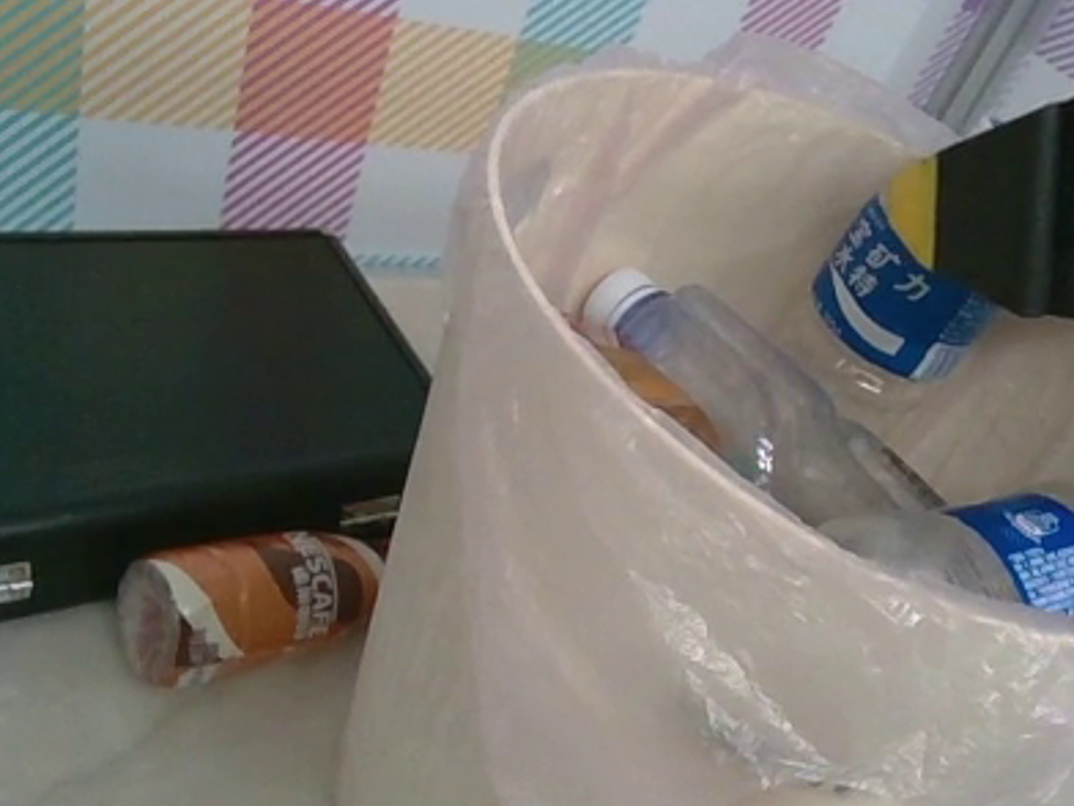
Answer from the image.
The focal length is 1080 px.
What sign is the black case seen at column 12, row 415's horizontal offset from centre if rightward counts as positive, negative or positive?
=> negative
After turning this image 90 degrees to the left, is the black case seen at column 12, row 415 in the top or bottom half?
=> bottom
